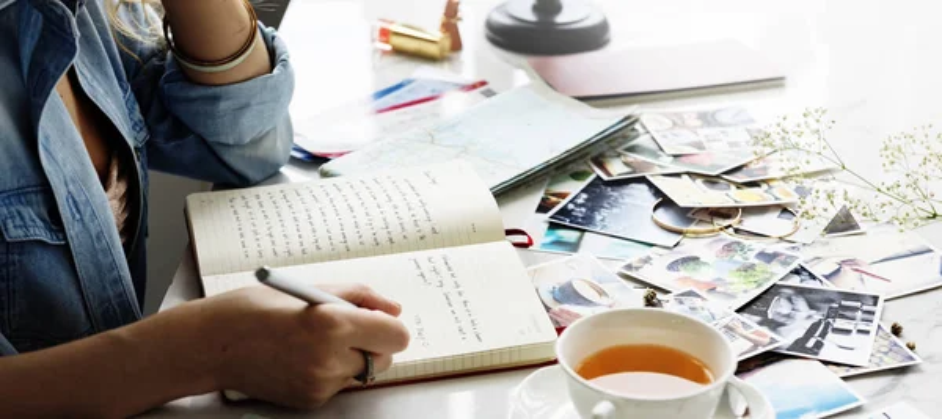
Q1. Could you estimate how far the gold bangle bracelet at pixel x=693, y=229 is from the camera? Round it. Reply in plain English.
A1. The range from the camera to the gold bangle bracelet at pixel x=693, y=229 is 1.3 metres.

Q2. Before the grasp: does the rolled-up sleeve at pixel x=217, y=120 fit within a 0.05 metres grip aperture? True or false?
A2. False

